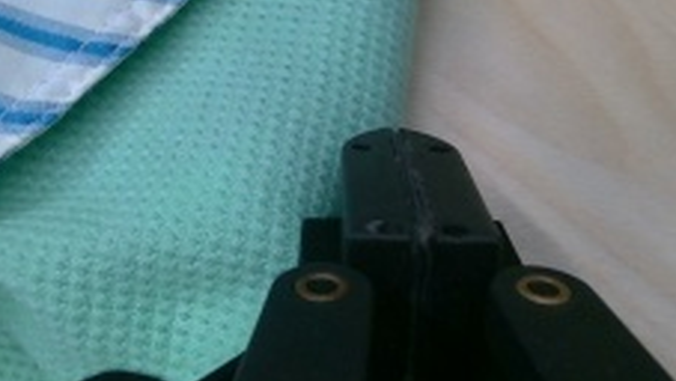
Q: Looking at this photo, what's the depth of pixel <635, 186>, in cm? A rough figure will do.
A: 12 centimetres
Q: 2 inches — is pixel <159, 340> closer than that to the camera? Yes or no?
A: No
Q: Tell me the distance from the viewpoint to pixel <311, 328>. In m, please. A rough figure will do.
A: 0.06 metres
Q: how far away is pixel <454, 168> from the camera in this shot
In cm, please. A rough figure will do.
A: 9 centimetres
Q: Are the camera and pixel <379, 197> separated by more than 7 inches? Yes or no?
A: No
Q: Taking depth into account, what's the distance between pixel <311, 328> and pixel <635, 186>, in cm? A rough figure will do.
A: 8 centimetres
